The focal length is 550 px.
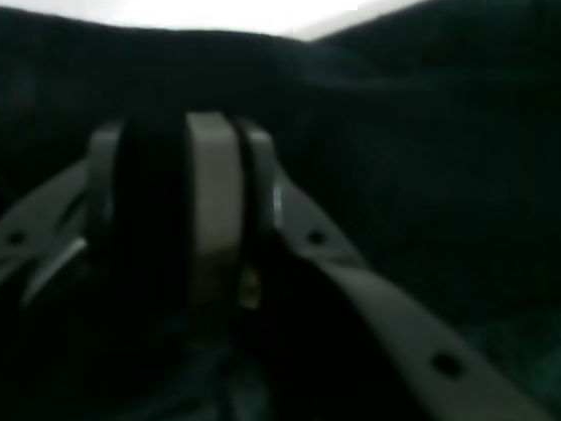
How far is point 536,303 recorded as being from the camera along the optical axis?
0.443 feet

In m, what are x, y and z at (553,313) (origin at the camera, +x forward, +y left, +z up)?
(0.138, -0.060, -0.023)

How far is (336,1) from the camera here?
135 mm

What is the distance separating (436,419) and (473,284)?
0.250 feet

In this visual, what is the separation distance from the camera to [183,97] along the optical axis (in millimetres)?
122

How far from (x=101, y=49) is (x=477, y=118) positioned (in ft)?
0.287

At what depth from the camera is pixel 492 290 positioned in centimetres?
13.3

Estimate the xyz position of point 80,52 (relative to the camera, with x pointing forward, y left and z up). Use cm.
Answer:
(11.8, 4.6, 3.6)

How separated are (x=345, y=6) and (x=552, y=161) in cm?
5.9

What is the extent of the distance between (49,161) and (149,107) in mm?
26

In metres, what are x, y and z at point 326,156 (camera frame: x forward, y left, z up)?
(0.126, -0.010, 0.012)

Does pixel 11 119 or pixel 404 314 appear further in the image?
pixel 11 119

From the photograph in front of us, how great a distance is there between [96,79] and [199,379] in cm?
7.3

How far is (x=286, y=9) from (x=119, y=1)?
0.134 ft

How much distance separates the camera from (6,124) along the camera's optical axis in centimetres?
11.2

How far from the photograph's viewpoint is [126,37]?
0.122m

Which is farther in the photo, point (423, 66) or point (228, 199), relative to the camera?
point (423, 66)

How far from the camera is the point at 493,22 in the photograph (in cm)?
13.4

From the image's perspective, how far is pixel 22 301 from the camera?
0.074 meters

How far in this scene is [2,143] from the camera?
11.2 centimetres
